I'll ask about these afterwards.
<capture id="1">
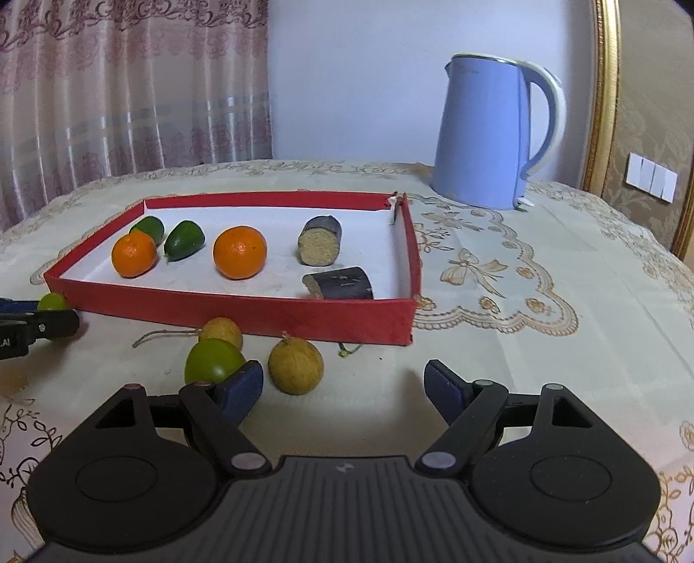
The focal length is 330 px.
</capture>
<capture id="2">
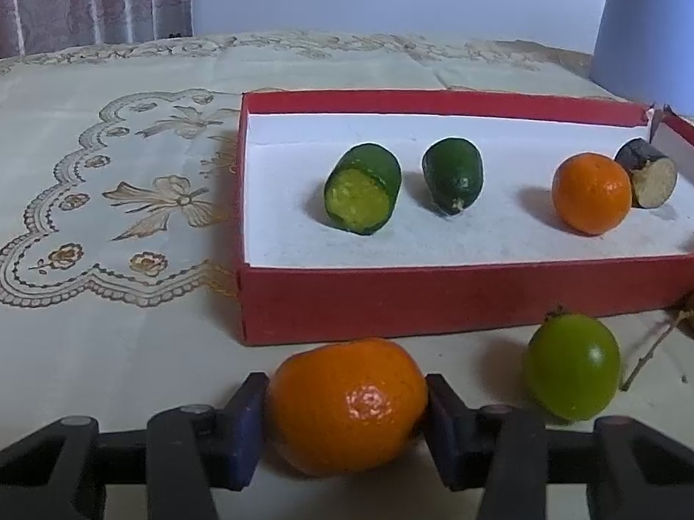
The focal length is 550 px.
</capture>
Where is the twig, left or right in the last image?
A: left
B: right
B
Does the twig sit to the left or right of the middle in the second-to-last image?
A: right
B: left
B
